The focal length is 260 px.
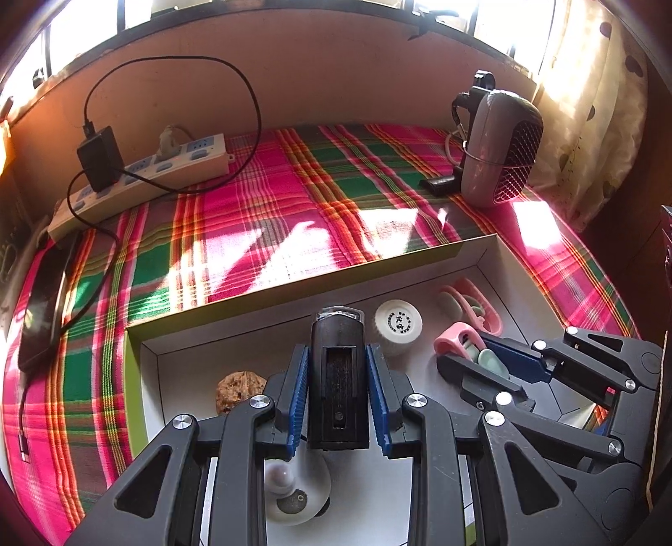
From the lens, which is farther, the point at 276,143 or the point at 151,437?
the point at 276,143

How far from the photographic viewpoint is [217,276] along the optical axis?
0.534 feet

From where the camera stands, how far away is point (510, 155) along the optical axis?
17.8 cm

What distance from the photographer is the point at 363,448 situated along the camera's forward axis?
90 mm

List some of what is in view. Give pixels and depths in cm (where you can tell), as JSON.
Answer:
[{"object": "dark phone", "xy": [42, 303]}, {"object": "grey mesh-fronted appliance", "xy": [500, 147]}, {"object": "black charger", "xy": [99, 158]}, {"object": "white power strip", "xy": [189, 166], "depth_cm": 21.2}]

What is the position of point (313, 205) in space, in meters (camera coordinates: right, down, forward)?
(-0.020, -0.069, 0.216)

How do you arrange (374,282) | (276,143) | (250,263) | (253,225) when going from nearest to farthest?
1. (374,282)
2. (250,263)
3. (253,225)
4. (276,143)

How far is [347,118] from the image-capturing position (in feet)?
1.162

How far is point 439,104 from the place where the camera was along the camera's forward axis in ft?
1.192

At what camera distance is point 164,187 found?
0.206m

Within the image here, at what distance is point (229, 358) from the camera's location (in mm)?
130

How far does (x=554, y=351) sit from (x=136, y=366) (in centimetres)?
21.4

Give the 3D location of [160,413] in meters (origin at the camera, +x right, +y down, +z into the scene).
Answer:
(-0.093, 0.068, 0.102)

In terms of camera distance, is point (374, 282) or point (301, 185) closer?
point (374, 282)

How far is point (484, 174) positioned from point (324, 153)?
18.2 cm

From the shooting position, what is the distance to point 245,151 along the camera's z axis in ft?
0.909

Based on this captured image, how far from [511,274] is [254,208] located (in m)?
0.211

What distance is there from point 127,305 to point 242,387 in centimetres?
11.9
